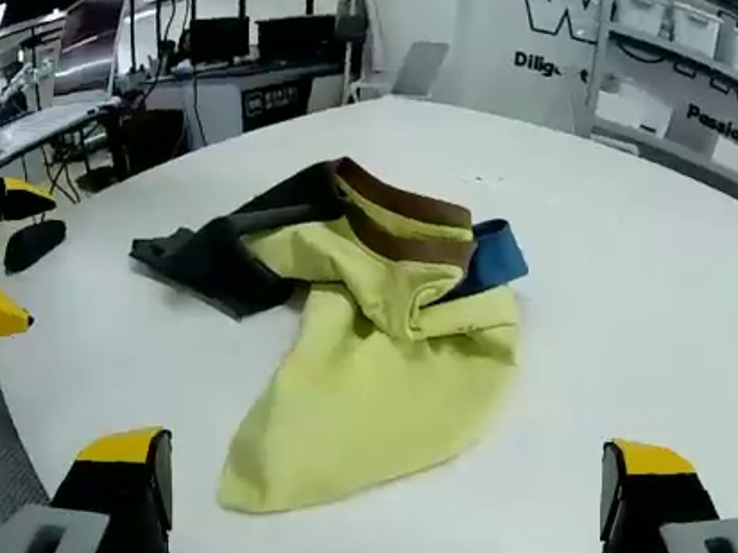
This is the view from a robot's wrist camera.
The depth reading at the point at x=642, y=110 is 1567mm.
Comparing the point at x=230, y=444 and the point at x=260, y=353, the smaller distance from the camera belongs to the point at x=230, y=444.
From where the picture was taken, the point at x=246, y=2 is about 3210mm away.
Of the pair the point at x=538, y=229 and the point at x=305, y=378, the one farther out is the point at x=538, y=229.
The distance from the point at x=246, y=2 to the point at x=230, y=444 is 4531mm.
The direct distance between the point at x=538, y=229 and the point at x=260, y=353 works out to 330mm.
